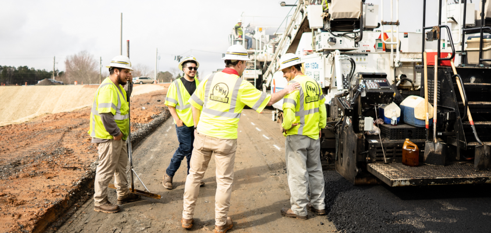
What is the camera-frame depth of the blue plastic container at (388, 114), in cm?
510.2
